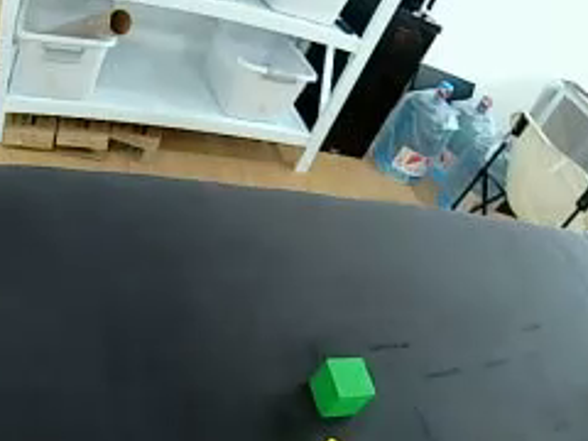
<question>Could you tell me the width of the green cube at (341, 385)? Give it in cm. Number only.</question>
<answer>3.9</answer>
